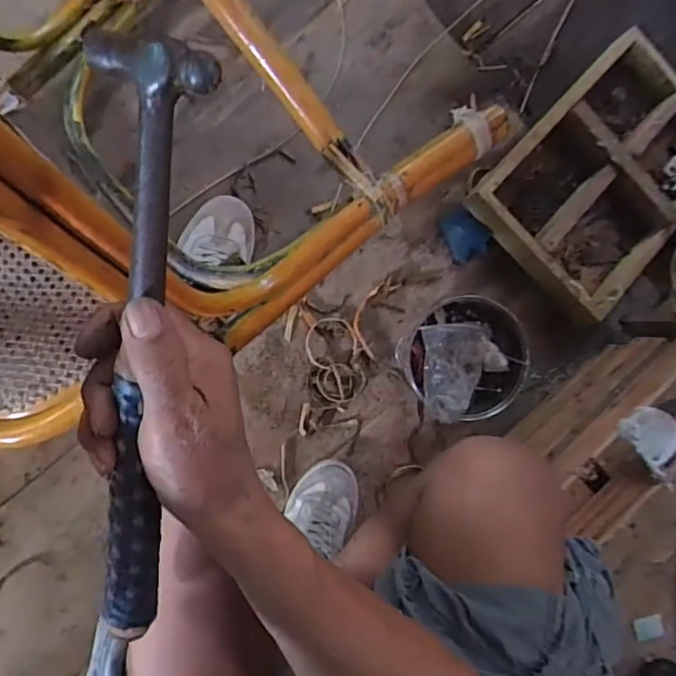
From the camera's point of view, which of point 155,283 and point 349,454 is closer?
point 155,283

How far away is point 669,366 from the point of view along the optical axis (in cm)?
63.3

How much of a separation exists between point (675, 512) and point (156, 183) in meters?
0.562

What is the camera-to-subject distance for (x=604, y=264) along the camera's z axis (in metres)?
0.798

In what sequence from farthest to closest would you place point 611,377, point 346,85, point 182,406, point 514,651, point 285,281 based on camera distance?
point 346,85 > point 611,377 > point 285,281 > point 514,651 > point 182,406

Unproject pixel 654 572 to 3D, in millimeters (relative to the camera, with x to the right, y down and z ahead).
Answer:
(320, 237, 545)

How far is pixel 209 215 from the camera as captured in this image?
72.5 cm

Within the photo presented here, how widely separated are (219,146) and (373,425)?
18.05 inches

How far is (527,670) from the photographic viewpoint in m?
0.405

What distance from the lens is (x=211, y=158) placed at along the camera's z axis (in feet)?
2.506

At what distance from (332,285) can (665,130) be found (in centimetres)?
55.4

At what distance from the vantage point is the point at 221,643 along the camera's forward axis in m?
0.355

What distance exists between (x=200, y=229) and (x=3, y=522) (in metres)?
0.489

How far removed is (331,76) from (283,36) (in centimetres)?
9.0

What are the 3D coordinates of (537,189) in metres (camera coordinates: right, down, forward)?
(0.295, -0.220, 0.797)

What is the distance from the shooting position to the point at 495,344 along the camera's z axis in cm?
76.1

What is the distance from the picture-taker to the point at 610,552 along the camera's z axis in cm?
54.9

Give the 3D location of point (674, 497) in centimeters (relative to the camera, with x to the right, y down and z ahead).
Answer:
(33.3, 15.8, 53.4)

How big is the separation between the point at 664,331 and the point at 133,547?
0.690 meters

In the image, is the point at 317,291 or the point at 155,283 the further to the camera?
the point at 317,291

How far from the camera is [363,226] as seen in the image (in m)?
0.525

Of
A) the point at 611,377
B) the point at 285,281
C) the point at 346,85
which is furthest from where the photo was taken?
the point at 346,85

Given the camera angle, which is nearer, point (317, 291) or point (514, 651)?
point (514, 651)
